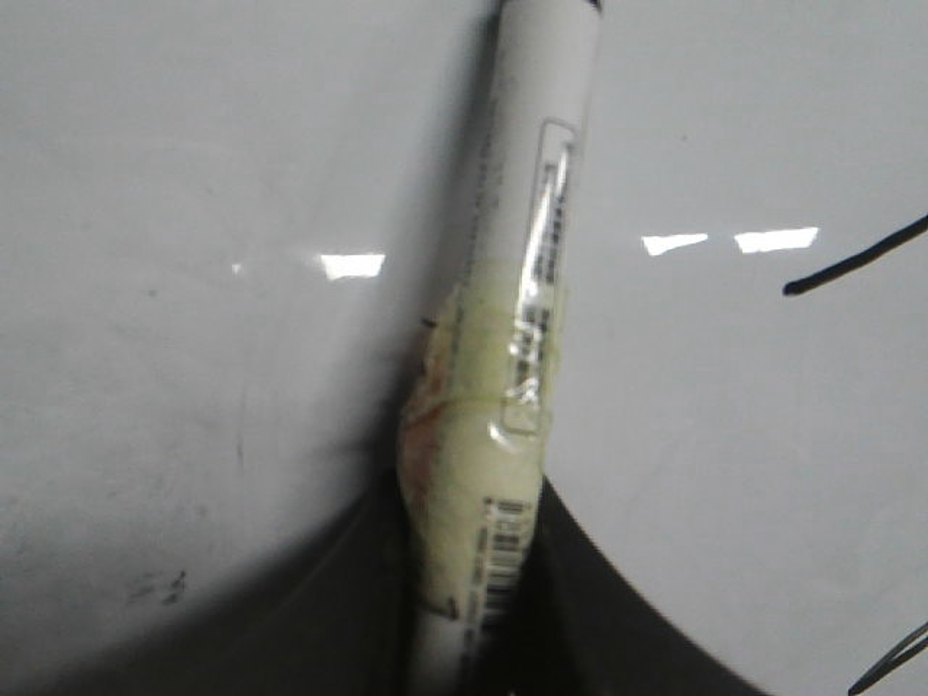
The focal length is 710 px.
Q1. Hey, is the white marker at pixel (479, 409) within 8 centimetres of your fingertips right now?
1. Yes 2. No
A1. 1

